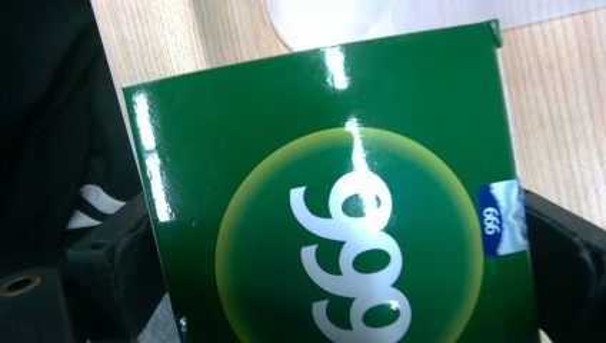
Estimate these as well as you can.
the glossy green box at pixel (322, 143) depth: 61 millimeters.
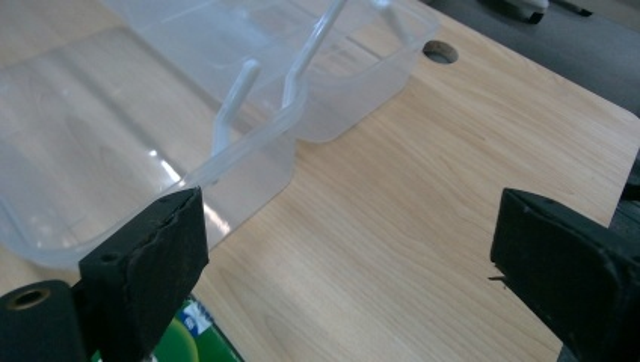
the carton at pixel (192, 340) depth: 219 millimeters.
